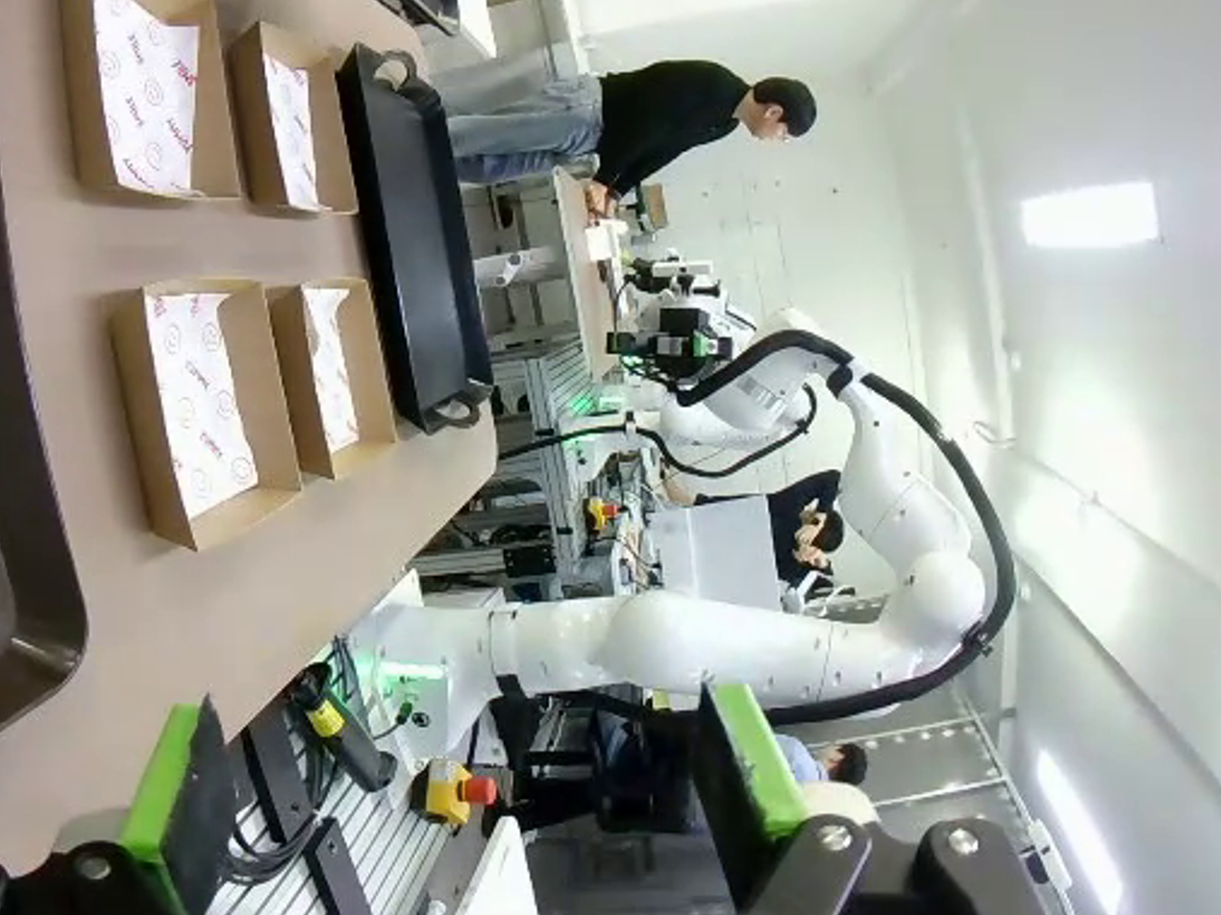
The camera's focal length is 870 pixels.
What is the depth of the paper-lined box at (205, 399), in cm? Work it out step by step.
True size ≈ 15.6 cm
Endpoints: (182, 281), (232, 536)
Size in pixels = √((232 - 182)² + (536 - 281)²) = 260 px
Depth = focal length × true size / size in pixels = 870 × 15.6 / 260 = 52.2 cm
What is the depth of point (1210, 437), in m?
1.932
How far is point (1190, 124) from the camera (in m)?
1.743
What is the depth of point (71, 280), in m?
0.408
